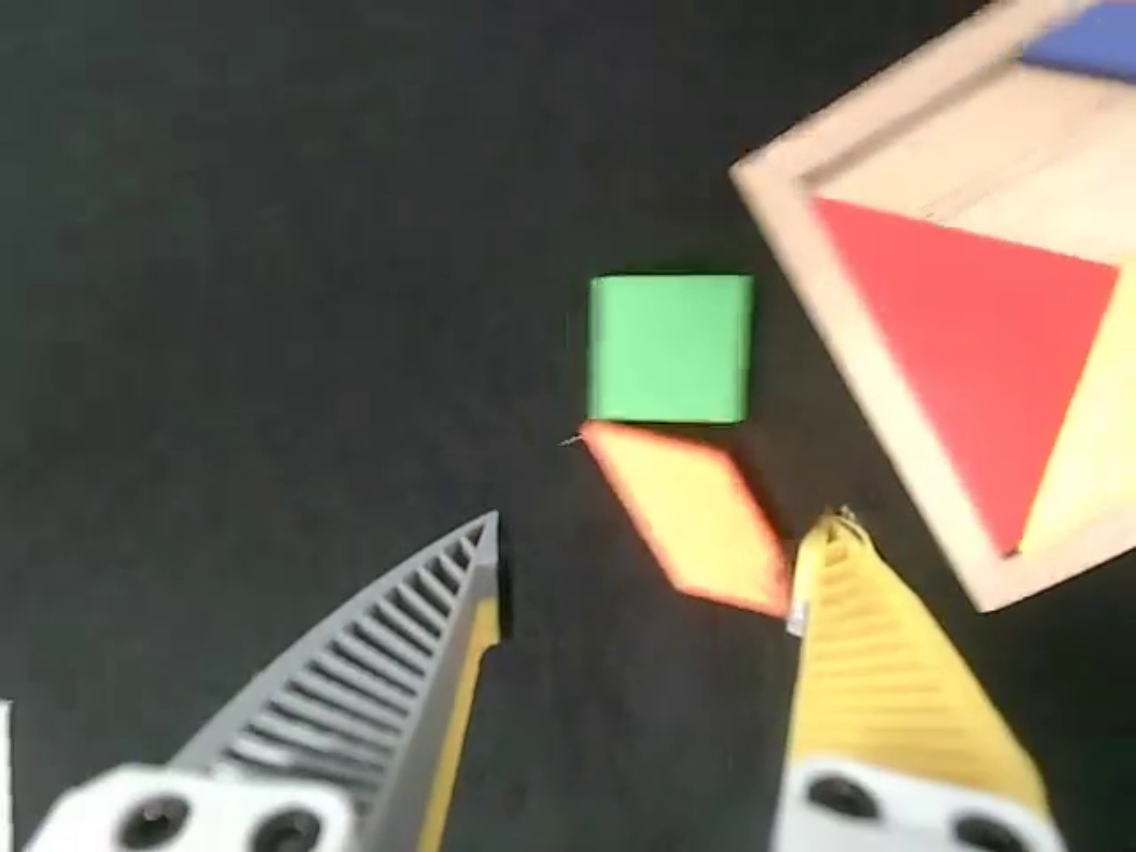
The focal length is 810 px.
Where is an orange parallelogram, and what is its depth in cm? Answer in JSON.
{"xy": [693, 517], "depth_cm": 19.4}
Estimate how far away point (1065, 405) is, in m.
0.179
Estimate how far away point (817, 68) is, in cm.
18.9
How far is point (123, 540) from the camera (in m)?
0.247
